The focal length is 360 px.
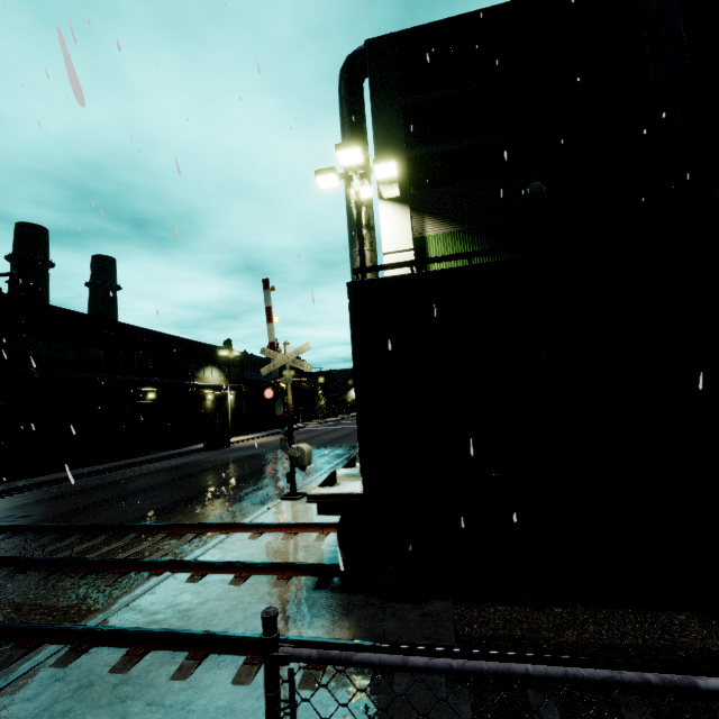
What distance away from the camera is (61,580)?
696 cm

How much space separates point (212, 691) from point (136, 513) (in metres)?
10.5

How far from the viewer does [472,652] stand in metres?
3.79

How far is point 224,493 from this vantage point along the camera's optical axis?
14.3m

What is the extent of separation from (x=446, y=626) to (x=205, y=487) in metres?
14.1

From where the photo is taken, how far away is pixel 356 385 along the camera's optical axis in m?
5.88

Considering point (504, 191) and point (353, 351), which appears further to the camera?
point (504, 191)

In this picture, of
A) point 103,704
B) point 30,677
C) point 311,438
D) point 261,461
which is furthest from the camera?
point 311,438

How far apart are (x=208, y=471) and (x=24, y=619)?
50.2 ft

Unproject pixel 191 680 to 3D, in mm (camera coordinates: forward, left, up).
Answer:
(3957, 1849, -3530)

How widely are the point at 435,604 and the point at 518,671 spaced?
4.65 meters

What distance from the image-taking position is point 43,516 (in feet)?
42.1

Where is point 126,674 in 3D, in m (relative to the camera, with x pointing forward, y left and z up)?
(4.12, 2.67, -3.61)

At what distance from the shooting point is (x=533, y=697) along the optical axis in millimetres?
3396

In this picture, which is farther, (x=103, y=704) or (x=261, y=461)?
(x=261, y=461)

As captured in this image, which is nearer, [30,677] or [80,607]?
[30,677]

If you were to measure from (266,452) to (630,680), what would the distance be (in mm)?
28490

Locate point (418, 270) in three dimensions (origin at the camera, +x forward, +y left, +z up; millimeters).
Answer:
(11117, -1824, 2762)

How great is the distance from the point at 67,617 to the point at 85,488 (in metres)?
15.4

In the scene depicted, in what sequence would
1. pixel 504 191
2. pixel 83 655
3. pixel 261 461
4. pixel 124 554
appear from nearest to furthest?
pixel 83 655, pixel 124 554, pixel 504 191, pixel 261 461

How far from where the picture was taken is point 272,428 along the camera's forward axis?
55438 mm

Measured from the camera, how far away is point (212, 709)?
354 centimetres

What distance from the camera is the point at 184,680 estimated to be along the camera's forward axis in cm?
396
